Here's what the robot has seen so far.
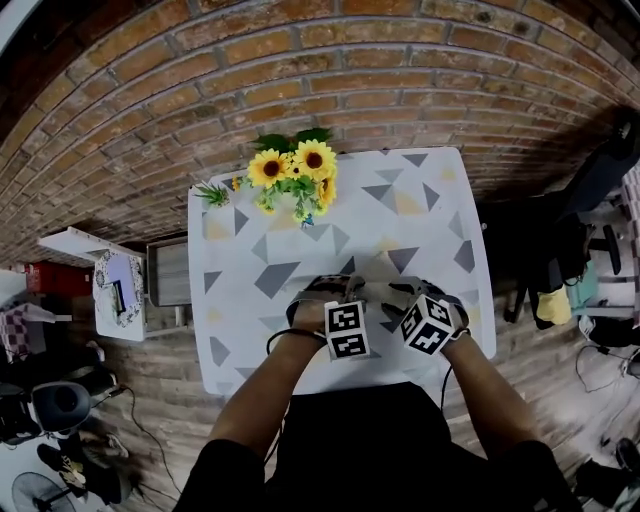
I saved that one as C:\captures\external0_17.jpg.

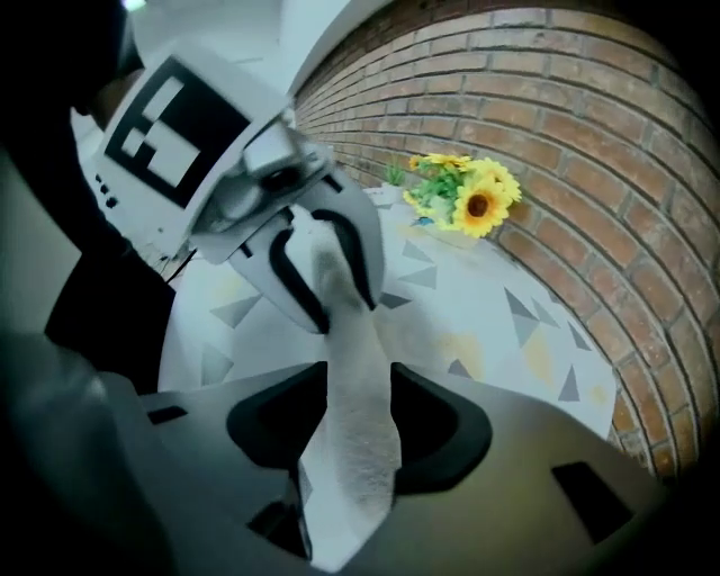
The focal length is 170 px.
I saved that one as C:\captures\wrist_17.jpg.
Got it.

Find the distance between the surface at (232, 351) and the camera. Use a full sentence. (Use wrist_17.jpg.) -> The surface at (232, 351) appears at a camera distance of 14.8 cm.
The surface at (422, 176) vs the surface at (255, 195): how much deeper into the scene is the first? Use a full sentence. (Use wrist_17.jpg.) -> Compared with the surface at (255, 195), the surface at (422, 176) is farther from the lens by 35.9 cm.
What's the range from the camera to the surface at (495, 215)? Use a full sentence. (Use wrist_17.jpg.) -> Looking through the camera, the surface at (495, 215) is about 21.3 cm away.
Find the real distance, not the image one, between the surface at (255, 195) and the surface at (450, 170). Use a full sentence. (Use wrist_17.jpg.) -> Going straight from the surface at (255, 195) to the surface at (450, 170) covers 30.5 cm.
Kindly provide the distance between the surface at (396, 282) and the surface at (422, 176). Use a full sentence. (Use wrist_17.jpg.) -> The Euclidean distance from the surface at (396, 282) to the surface at (422, 176) measures 39.1 cm.
